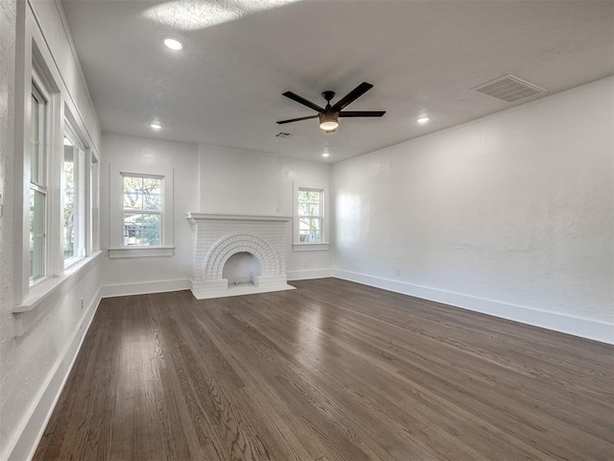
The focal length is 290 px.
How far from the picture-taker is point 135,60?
2.74m

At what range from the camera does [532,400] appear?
2062mm

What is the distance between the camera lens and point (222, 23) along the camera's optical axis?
2.25 metres

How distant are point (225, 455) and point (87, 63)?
3464mm

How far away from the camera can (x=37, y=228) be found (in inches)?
79.4

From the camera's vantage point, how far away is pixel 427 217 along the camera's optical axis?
4.95 m

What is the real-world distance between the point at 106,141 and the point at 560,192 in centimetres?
654

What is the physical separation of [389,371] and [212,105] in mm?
3576

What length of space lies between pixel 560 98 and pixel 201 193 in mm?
5413

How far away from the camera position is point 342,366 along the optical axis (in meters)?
2.55

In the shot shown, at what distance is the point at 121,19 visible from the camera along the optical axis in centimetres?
221

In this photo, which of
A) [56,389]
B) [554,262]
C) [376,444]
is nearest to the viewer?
[376,444]

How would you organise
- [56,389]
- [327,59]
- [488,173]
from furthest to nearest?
1. [488,173]
2. [327,59]
3. [56,389]

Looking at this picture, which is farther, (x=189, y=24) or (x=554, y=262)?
(x=554, y=262)

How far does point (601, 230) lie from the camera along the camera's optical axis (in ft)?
10.2

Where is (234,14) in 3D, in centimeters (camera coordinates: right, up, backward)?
(-54, 159, -217)

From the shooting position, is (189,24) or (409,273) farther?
(409,273)

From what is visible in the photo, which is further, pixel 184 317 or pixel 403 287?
pixel 403 287

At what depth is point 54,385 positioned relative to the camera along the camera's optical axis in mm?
1969

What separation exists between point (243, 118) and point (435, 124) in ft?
9.33

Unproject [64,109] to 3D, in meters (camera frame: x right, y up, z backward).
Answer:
(-1.92, 0.96, -2.32)

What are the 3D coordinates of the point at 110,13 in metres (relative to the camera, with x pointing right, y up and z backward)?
(-1.45, 1.59, -2.16)

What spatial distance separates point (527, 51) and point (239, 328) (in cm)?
396
